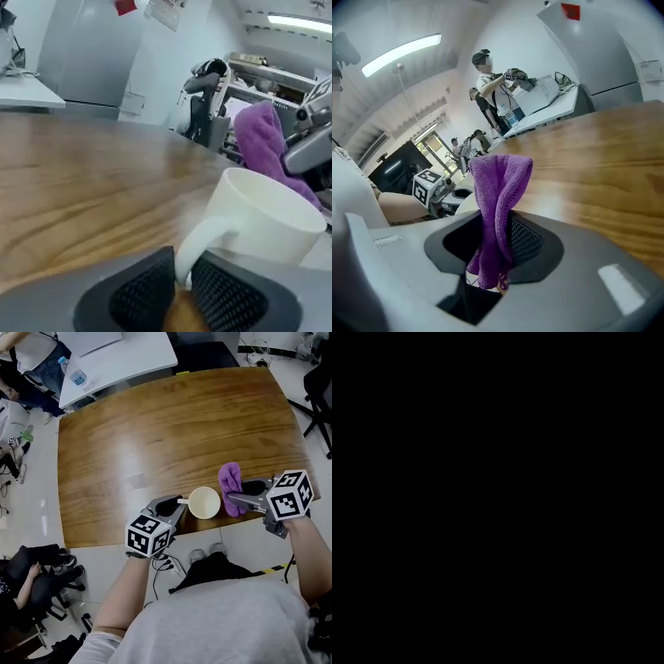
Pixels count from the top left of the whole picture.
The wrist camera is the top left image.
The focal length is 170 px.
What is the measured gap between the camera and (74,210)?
174 millimetres

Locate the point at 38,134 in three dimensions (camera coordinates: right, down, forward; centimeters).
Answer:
(-25.5, -6.0, 30.4)

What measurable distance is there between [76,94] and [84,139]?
3.012 feet

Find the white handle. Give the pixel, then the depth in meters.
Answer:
(194,254), 0.096 meters

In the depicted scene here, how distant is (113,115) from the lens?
4.548 ft

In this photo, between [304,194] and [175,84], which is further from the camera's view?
[175,84]

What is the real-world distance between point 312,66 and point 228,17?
1.992m

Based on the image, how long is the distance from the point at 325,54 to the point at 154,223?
4.188m

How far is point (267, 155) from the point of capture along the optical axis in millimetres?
162

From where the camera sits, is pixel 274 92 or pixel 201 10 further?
pixel 274 92

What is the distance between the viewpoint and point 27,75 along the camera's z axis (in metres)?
0.941

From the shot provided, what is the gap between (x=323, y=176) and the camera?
19.4 centimetres

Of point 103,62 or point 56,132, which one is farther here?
point 103,62

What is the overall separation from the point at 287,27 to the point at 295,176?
4.103m

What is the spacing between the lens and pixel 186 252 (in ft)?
0.319

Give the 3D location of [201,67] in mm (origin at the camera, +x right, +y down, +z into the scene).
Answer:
(276, -791, 1245)

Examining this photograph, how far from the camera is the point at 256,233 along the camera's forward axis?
97mm

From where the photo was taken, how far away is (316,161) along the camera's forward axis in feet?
0.496
